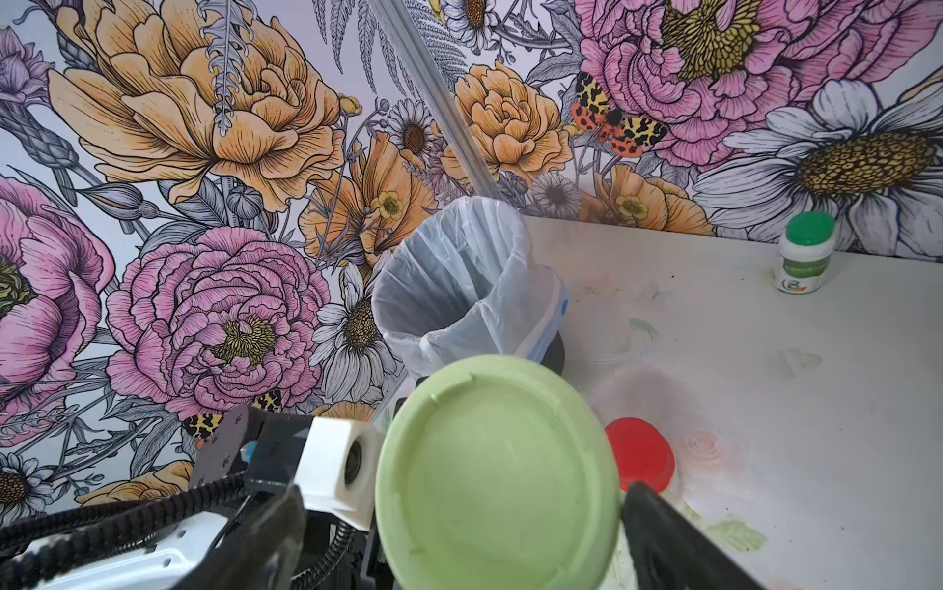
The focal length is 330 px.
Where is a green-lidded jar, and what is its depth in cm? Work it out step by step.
Position in the image: (807, 240)
Opposite edges: (800, 293), (810, 211)
Span in the image = √((810 - 800)² + (293 - 211)²) = 83 px
Physical span ≈ 10.5 cm
Distance from the camera = focal length · physical span / span in the image = 330 · 10.5 / 83 = 41.7 cm
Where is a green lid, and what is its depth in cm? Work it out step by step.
Position in the image: (499, 480)
Opposite edges: (377, 472), (616, 472)
Span in the image = 616 - 377 = 239 px
Physical span ≈ 7.0 cm
Distance from the camera = focal length · physical span / span in the image = 330 · 7.0 / 239 = 9.7 cm
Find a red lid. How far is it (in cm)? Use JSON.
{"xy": [643, 453], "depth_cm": 33.8}
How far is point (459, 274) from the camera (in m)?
0.561
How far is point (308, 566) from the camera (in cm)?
18.3
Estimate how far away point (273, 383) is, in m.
0.642
